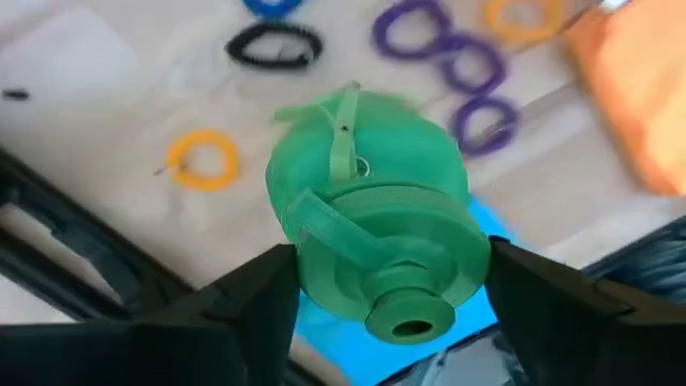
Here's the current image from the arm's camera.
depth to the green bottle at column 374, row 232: 3.5 in
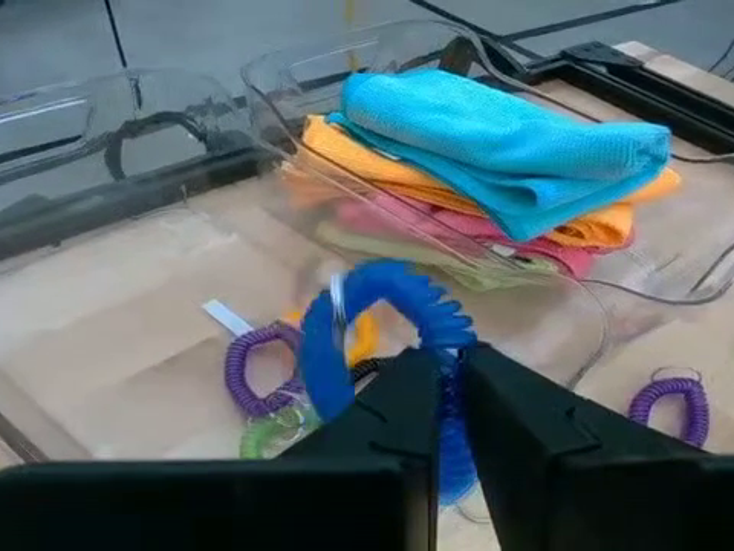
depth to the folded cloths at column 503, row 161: 9.1 in
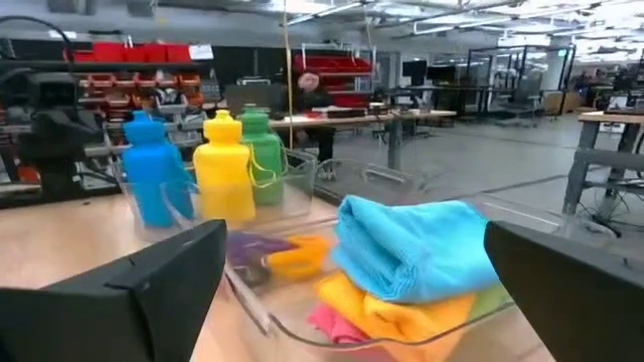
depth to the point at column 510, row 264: 3.2 in
